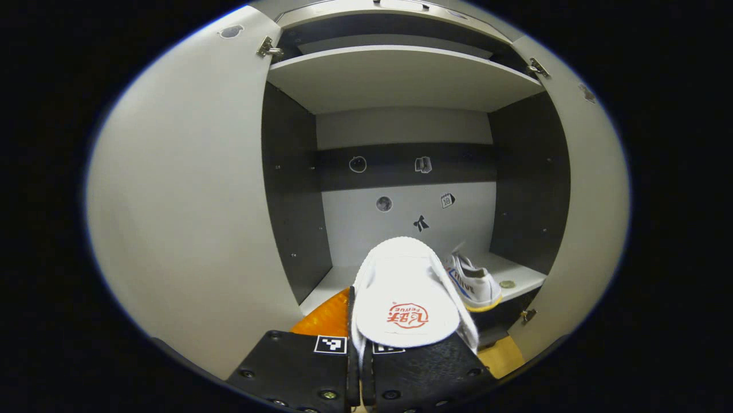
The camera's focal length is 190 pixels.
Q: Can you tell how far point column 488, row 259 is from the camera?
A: It's about 40.2 centimeters away.
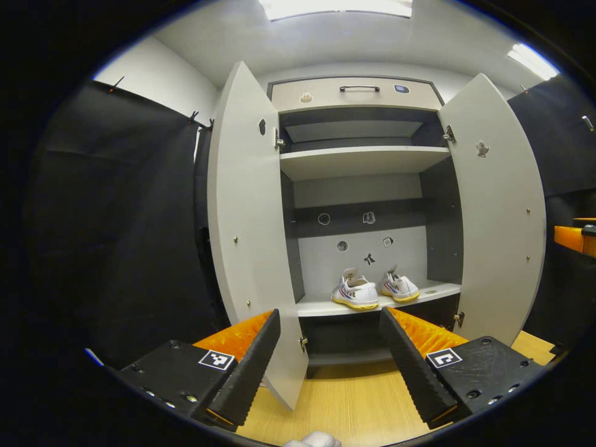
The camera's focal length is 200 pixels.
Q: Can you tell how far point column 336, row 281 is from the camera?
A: It's about 69.4 centimeters away.
